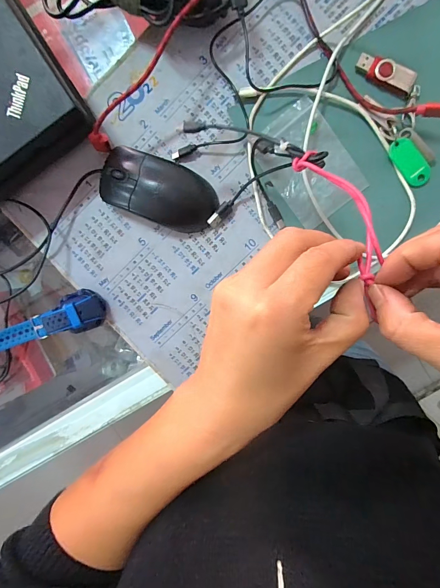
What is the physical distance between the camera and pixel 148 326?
0.33 m

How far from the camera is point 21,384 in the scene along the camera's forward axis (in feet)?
1.60

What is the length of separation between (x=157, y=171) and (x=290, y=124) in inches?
5.12

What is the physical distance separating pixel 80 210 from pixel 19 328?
13.8cm

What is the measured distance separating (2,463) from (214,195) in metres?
0.39

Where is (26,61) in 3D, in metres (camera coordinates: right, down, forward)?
(-0.148, -0.177, 0.241)

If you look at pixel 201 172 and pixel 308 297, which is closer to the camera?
pixel 308 297

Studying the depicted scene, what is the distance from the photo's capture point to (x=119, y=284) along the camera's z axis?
1.080 feet

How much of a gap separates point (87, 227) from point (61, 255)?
0.135ft

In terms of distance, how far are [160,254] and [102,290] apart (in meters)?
0.07

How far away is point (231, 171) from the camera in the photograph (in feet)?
1.01

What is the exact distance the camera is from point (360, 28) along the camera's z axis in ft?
0.92

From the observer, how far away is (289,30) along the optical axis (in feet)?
0.94

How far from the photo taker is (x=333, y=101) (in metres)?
0.29

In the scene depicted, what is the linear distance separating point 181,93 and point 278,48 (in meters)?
0.10

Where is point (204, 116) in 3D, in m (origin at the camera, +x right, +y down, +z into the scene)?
(-0.015, -0.170, 0.303)

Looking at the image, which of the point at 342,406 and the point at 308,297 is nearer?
the point at 308,297

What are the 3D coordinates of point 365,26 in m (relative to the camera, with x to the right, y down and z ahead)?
(0.129, -0.237, 0.281)

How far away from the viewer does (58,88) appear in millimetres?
246

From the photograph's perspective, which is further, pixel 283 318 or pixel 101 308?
pixel 101 308

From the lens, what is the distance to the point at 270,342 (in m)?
0.13
